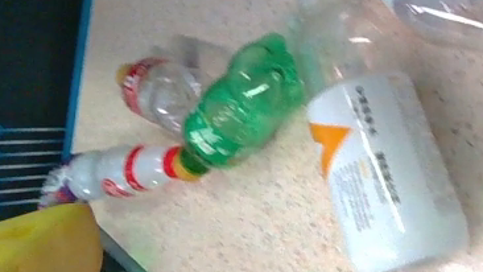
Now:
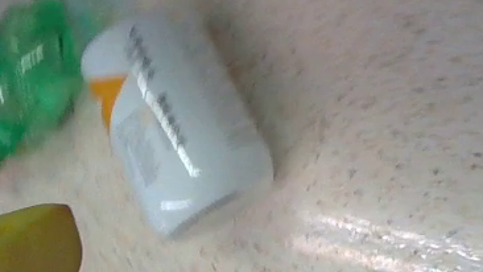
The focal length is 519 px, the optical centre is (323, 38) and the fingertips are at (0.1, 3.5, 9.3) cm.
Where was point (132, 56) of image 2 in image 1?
[356, 112]
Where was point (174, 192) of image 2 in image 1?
[382, 243]
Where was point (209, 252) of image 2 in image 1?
out of view
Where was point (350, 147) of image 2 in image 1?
out of view
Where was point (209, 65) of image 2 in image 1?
[420, 129]
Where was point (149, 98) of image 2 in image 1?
[369, 154]
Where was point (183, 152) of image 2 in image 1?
[396, 210]
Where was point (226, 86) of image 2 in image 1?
[433, 150]
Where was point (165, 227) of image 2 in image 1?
out of view
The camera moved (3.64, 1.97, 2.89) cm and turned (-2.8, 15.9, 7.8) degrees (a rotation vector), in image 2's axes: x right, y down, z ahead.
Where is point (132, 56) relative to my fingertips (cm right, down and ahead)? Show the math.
Same point in image 1: (356, 112)
Lens distortion: small
Without the rotation = (356, 112) rotated by (2.8, -15.9, -7.8) degrees = (219, 92)
Disparity in x = 219 - 132 = 87 px
Pixels from centre = 219 - 323 = -104 px
Depth = (focal length * move right - pixels from centre * move ahead) / disparity = (519 * 3.64 - (-104) * 2.89) / 87 = (1889.16 - (-300.56)) / 87 = 2189.72 / 87 = 25.2 cm
Right of the camera = (x - centre x) * depth / focal length = (132 - 323) * 25.2 / 519 = -9.3 cm
Down from the camera = (y - centre y) * depth / focal length = (56 - 38) * 25.2 / 519 = 0.9 cm
Offset = (right, down, depth) - fingertips = (-9.3, 0.9, 25.2) - (0.1, 3.5, 9.3) = (-9.4, -2.6, 15.9) cm
Between the fingers? no
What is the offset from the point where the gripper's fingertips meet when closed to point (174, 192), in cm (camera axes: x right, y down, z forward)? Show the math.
Same point in image 1: (382, 243)
Lens distortion: small
Without the rotation = (382, 243) rotated by (2.8, -15.9, -7.8) degrees = (263, 214)
Disparity in x = 263 - 174 = 89 px
Pixels from centre = 263 - 323 = -60 px
Depth = (focal length * move right - pixels from centre * move ahead) / disparity = (519 * 3.64 - (-60) * 2.89) / 89 = (1889.16 - (-173.4)) / 89 = 2062.56 / 89 = 23.2 cm
Right of the camera = (x - centre x) * depth / focal length = (174 - 323) * 23.2 / 519 = -6.7 cm
Down from the camera = (y - centre y) * depth / focal length = (192 - 38) * 23.2 / 519 = 6.9 cm
Offset = (right, down, depth) - fingertips = (-6.7, 6.9, 23.2) - (0.1, 3.5, 9.3) = (-6.8, 3.4, 13.9) cm
Between the fingers? no
